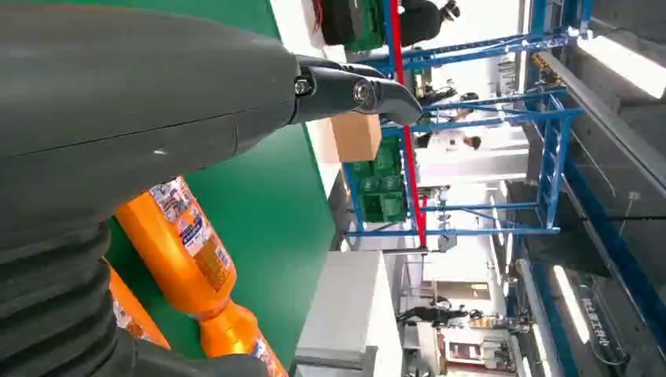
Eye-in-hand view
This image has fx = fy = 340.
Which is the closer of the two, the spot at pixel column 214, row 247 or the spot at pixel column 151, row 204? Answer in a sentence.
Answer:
Weighing the spot at pixel column 214, row 247 against the spot at pixel column 151, row 204 for camera distance, the nearer is the spot at pixel column 151, row 204.
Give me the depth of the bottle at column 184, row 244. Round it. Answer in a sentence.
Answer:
Relative to the camera, the bottle at column 184, row 244 sits at a depth of 14 inches.
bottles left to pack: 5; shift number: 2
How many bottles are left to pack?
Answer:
5 bottles
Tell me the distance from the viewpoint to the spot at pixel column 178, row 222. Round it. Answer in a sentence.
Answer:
The camera depth at the spot at pixel column 178, row 222 is 14 inches.
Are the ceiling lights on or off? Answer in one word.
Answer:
On
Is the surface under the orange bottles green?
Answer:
Yes, the surface under the orange bottles is green.
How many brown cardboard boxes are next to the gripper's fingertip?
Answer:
There is one brown cardboard box next to the fingertip.
